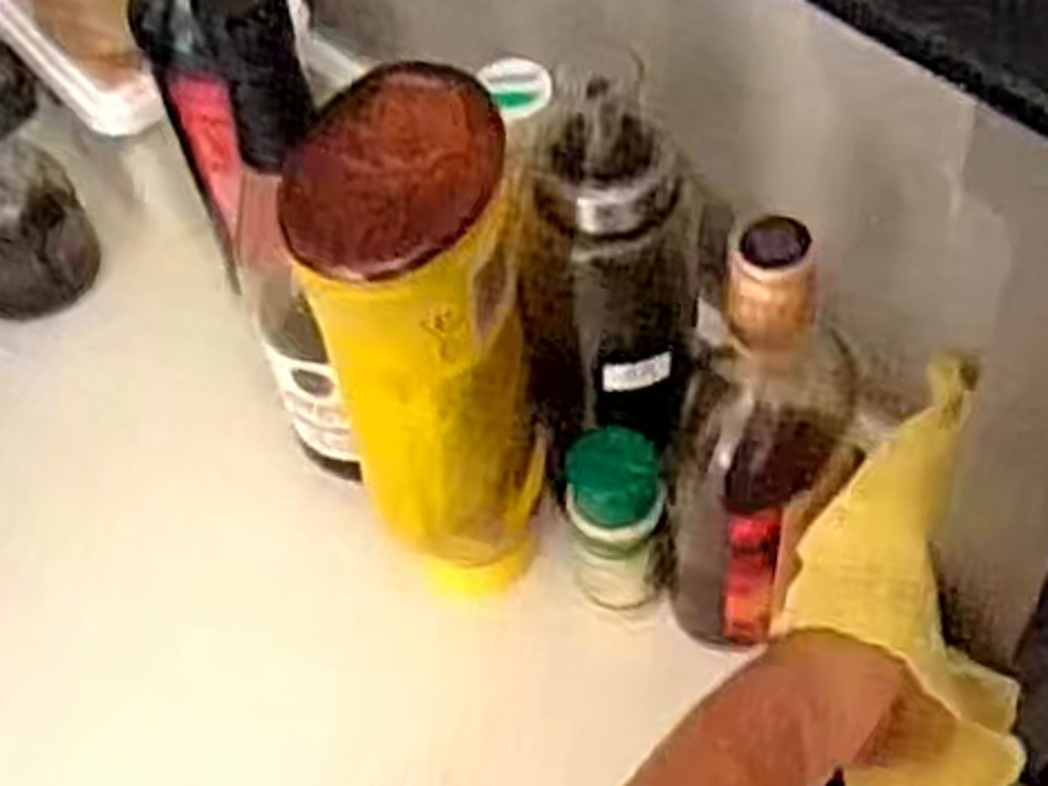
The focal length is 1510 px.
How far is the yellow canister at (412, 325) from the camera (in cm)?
56.7
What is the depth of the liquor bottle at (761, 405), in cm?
56.0
